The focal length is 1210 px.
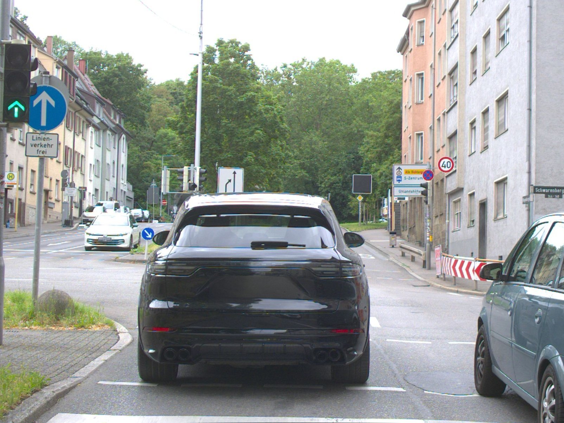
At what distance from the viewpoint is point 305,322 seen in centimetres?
938

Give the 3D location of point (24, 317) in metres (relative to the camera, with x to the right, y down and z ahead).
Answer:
(-3.13, 1.28, 14.72)

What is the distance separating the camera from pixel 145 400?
9.54 meters

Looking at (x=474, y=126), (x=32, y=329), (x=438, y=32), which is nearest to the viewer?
(x=32, y=329)

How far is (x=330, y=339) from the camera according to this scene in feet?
30.9

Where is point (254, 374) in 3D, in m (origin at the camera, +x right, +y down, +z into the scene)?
(-0.22, 1.31, 9.83)

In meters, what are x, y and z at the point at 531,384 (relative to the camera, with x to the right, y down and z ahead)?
(1.77, 1.22, 8.59)

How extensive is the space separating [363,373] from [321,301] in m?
0.83

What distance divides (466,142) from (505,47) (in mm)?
7399

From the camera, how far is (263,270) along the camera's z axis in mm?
9373

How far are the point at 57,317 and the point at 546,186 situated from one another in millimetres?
20921

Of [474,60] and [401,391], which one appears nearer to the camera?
[401,391]

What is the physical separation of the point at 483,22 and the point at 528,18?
961 cm

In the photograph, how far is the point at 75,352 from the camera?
40.3 feet

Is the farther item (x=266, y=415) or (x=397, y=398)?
(x=397, y=398)

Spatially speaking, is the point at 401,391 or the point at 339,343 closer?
the point at 339,343

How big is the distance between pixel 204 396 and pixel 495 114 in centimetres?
3453

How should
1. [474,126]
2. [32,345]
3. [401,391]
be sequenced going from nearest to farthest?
[401,391], [32,345], [474,126]

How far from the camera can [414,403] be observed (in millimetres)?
9544

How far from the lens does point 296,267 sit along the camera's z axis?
9.44 meters

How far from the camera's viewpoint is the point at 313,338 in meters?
9.42

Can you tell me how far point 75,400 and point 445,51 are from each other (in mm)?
49685

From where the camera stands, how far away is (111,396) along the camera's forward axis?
966 cm
